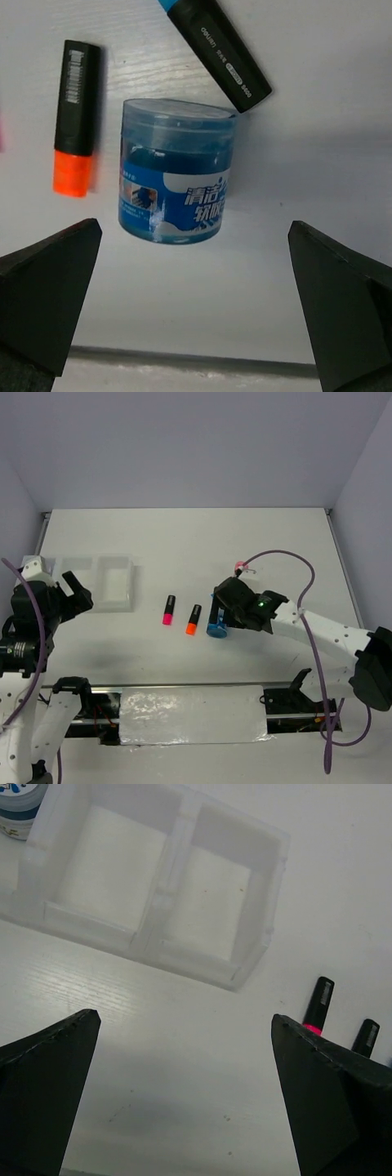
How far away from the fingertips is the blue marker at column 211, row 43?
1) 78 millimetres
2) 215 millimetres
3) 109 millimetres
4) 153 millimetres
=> 3
